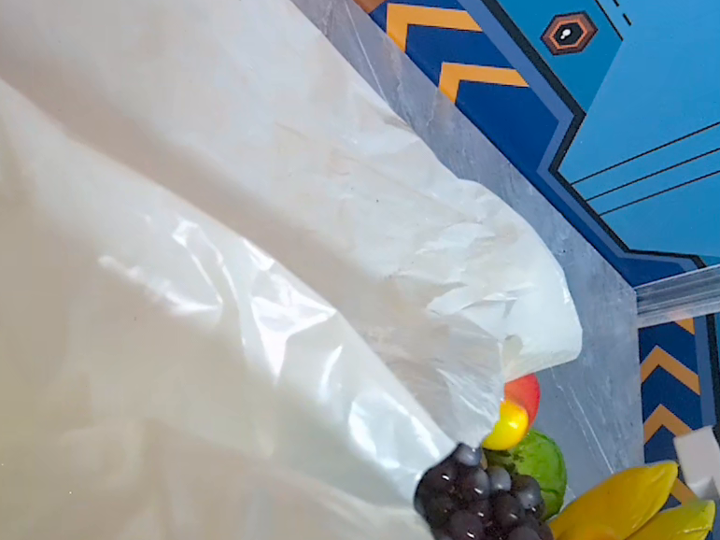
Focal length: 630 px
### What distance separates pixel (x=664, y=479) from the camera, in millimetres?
414

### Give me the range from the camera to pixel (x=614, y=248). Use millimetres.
884

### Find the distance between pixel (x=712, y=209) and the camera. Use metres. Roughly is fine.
0.79

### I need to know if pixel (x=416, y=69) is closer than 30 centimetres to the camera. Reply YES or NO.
NO.

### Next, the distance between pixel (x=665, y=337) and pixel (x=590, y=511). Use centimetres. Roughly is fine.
59

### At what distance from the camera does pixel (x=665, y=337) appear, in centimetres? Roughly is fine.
93

